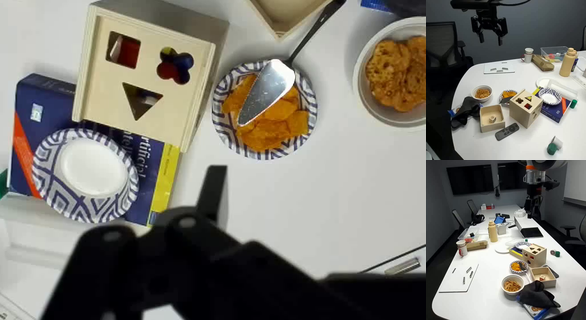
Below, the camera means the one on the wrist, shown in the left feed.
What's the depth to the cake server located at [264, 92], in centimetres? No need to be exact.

about 58 centimetres

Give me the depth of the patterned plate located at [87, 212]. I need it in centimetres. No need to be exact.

about 64 centimetres

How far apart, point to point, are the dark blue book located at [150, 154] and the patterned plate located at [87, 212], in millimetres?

about 137 millimetres

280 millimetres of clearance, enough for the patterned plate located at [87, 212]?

yes

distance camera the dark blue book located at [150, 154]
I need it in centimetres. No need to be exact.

about 61 centimetres

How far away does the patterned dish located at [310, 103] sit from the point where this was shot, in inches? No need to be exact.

about 23 inches

